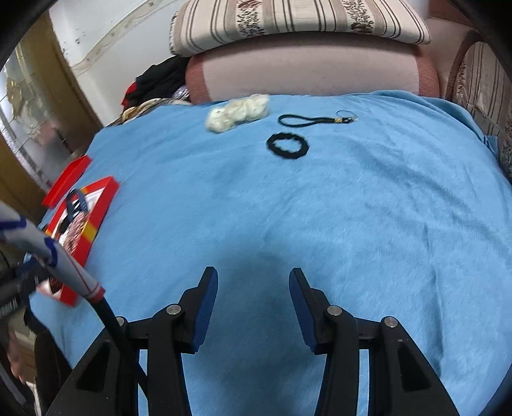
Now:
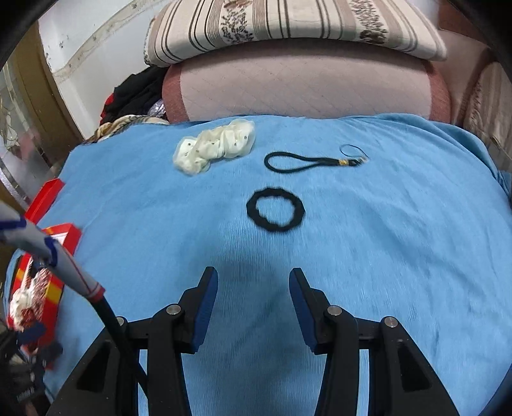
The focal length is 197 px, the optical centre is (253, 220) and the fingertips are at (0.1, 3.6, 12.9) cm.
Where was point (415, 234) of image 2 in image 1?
[394, 159]
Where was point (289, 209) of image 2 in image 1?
[297, 145]
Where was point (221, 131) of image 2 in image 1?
[244, 101]
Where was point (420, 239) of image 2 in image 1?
[398, 162]
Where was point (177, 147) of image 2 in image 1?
[207, 114]
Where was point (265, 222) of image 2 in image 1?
[280, 150]
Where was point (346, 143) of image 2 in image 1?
[341, 110]
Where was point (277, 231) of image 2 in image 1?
[289, 158]
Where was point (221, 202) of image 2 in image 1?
[247, 144]
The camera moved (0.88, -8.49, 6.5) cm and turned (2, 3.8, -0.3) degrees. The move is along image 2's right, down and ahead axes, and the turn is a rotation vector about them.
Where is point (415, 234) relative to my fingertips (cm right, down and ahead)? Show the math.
Match in image 1: (394, 159)
Lens distortion: too large to triangulate
Depth by eye ≈ 14.8 cm
Right of the camera ≈ 16.3 cm
Down from the camera ≈ 1.4 cm
Offset = (right, down, depth) − fingertips = (16.3, 1.4, 14.8) − (0.1, 3.6, 12.9) = (16.2, -2.2, 1.9) cm
Is that point where the fingertips would close? no
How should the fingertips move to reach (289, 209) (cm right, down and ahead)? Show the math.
Match in image 1: (297, 145)
Lens distortion: too large to triangulate
Depth by eye ≈ 20.3 cm
Right of the camera = (x − centre x) × depth / focal length = (289 − 253) × 20.3 / 197 = 3.7 cm
Down from the camera = (y − centre y) × depth / focal length = (209 − 220) × 20.3 / 197 = -1.1 cm
Offset = (right, down, depth) − fingertips = (3.7, -1.1, 20.3) − (0.1, 3.6, 12.9) = (3.6, -4.7, 7.4) cm
Is that point where the fingertips would close? no
